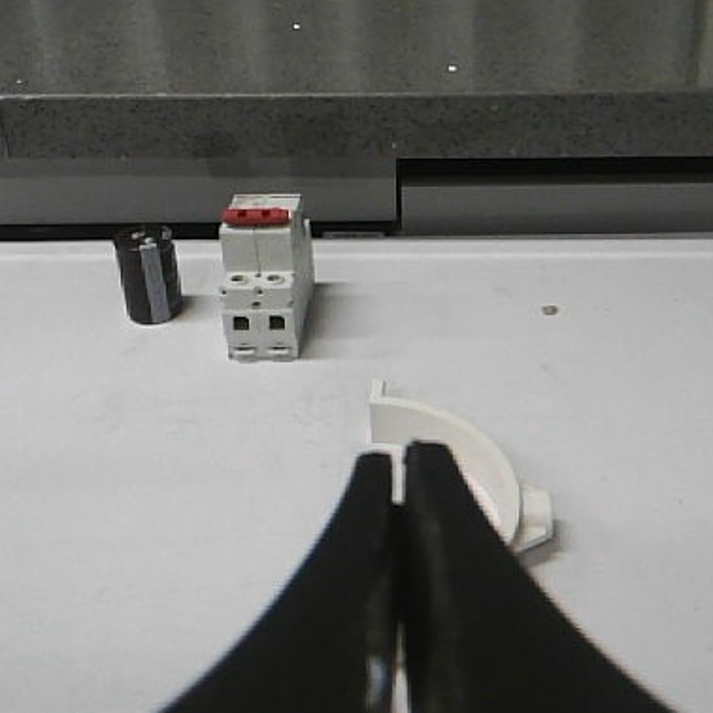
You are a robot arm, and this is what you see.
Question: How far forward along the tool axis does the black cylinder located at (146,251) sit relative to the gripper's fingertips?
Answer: 351 mm

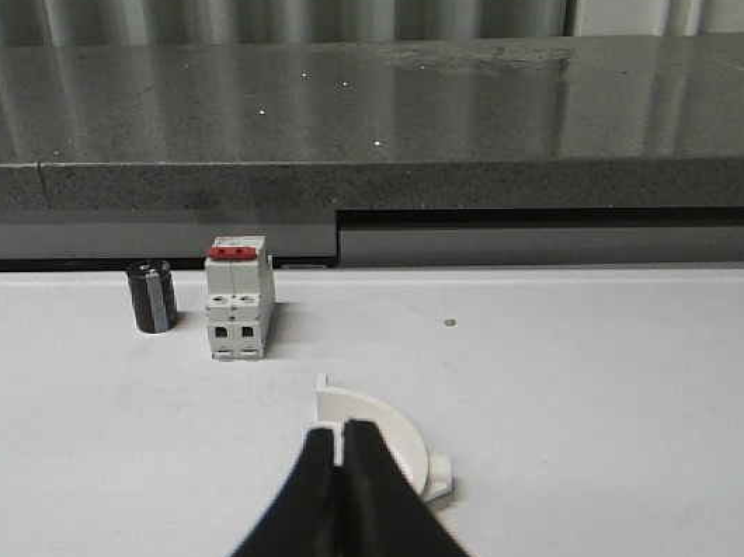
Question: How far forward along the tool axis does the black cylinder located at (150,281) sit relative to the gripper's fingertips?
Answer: 351 mm

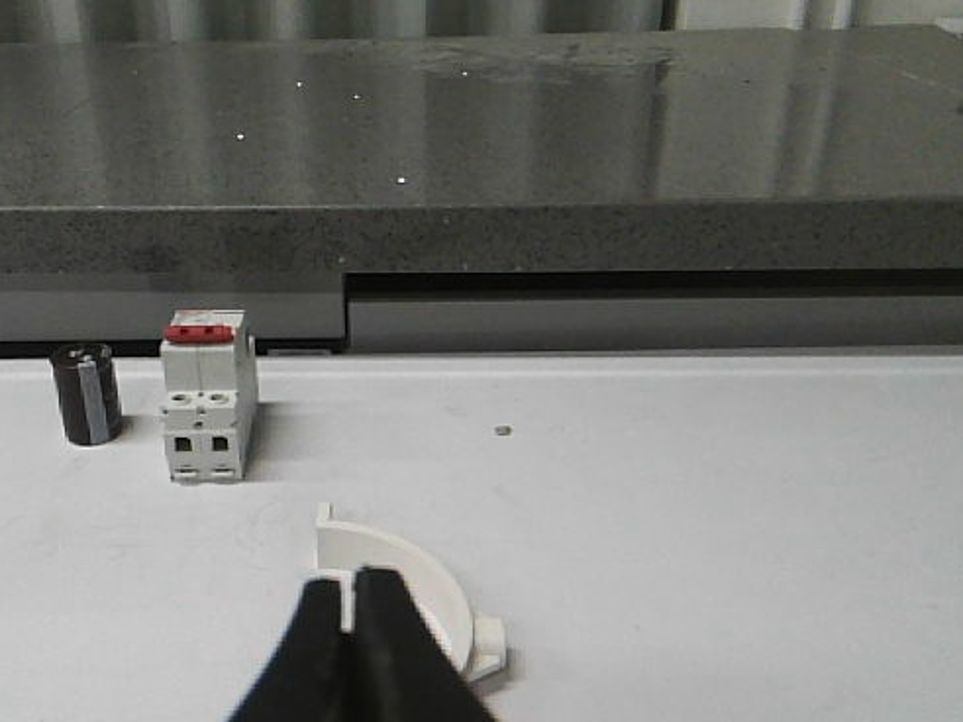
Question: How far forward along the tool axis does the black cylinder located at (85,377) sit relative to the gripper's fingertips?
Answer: 351 mm

